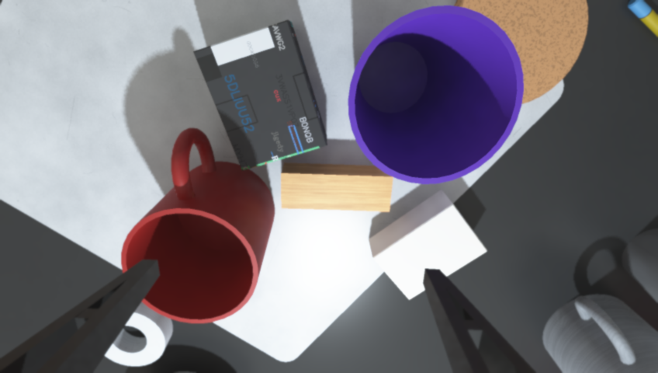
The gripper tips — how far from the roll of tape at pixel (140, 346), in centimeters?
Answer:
31.7 centimeters from the fingertips.
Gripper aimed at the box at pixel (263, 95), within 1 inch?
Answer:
No
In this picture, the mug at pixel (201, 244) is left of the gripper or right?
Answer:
Left for the mug at pixel (201, 244).
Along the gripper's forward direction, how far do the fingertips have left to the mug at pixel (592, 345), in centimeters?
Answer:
15.4 centimeters.
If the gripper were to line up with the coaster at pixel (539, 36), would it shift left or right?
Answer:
That's right.
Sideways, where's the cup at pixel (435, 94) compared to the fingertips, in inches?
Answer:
About 3.2 inches right.
